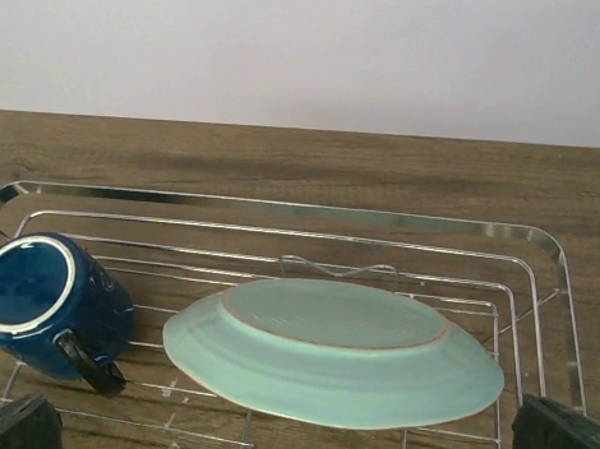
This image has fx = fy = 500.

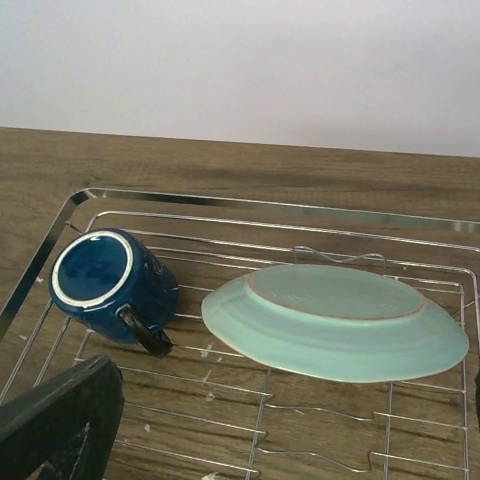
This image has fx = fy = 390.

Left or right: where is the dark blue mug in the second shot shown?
left
